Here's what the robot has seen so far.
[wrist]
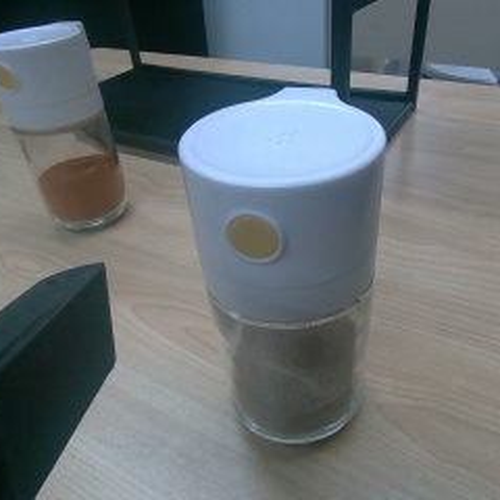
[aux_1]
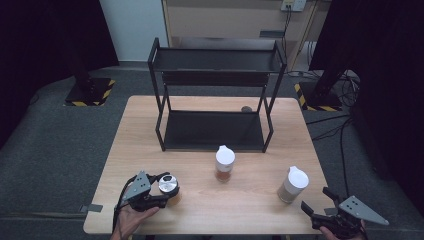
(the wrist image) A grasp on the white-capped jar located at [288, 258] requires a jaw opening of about 5cm.
